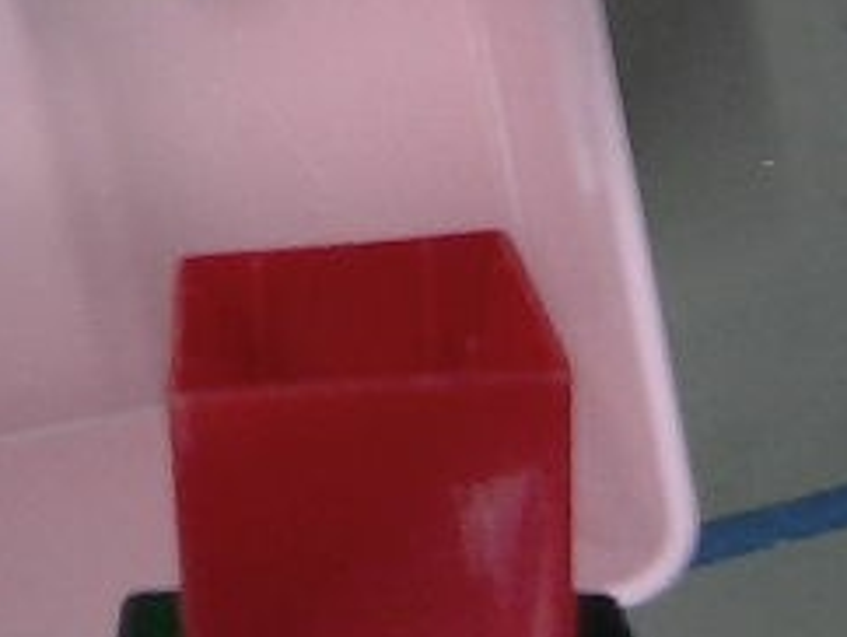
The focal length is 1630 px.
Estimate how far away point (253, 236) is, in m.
0.356
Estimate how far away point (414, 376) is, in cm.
12.6
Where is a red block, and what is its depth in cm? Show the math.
Location: (369, 393)
Edges: (182, 585), (567, 578)
Apparent span = √((567 − 182)² + (585 − 578)²) = 385 px
True span ≈ 3.0 cm
Depth = focal length × true span ÷ apparent span = 1630 × 3.0 ÷ 385 = 12.7 cm
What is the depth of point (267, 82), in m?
0.349
